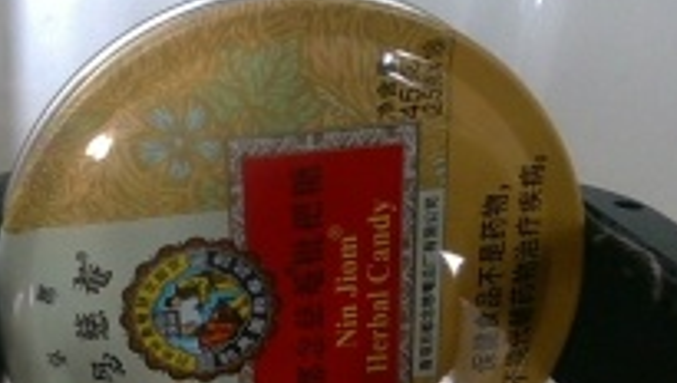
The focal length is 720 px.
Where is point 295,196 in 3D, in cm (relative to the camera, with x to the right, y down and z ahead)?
(-0.5, 0.1, 7.7)

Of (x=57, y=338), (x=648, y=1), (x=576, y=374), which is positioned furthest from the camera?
(x=648, y=1)

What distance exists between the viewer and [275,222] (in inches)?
3.06

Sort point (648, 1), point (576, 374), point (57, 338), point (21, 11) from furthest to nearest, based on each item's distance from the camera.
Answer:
point (648, 1) → point (21, 11) → point (576, 374) → point (57, 338)

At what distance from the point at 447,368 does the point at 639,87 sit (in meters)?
0.134

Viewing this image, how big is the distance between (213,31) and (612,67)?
0.482 ft

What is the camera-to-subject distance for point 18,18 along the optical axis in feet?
0.477

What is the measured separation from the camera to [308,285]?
8.1cm

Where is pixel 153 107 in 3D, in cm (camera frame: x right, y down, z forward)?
(-1.9, -0.9, 7.2)

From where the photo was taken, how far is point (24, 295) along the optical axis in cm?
7.4

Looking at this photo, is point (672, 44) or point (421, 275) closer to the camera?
point (421, 275)

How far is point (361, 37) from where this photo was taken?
75 mm

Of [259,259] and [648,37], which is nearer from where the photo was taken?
[259,259]

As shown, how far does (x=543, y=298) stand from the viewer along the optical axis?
91 mm

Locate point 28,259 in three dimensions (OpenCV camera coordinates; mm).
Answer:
(-34, 7, 73)

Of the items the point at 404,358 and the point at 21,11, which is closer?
the point at 404,358

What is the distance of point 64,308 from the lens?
0.075 m

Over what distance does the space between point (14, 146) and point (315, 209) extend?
10.5 cm

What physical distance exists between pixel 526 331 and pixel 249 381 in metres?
0.034

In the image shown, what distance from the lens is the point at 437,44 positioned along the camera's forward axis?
0.078 meters

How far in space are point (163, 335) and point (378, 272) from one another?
25 millimetres

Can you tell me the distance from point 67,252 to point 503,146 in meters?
0.049

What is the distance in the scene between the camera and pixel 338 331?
0.273 ft
